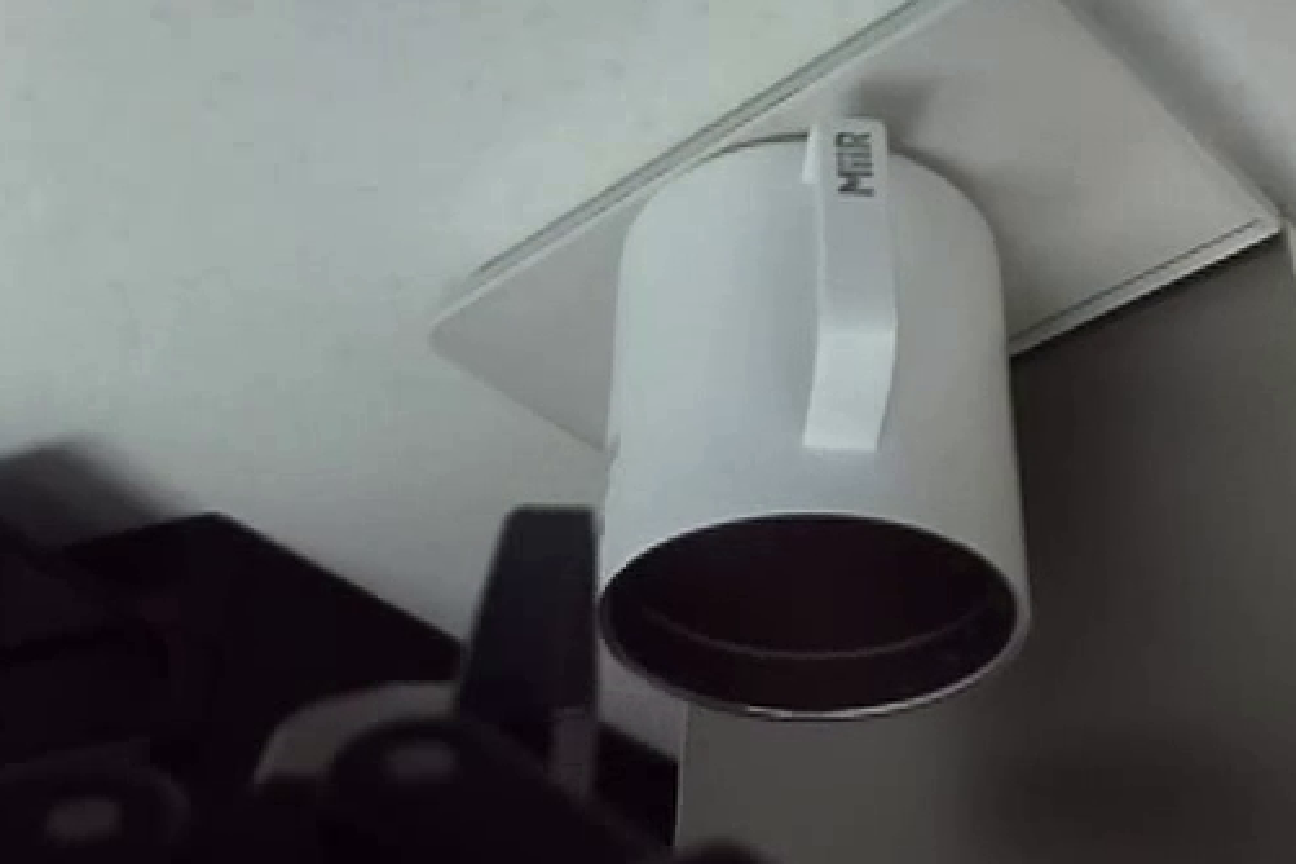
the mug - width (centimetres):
8
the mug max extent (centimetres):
13
